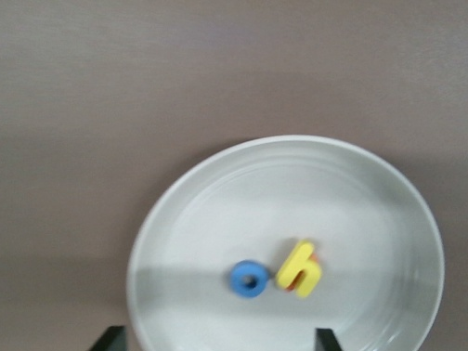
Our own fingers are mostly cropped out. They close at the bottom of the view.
How far the fingers are from the beige plate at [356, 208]? Tell me briefly.
That's about 123 mm.
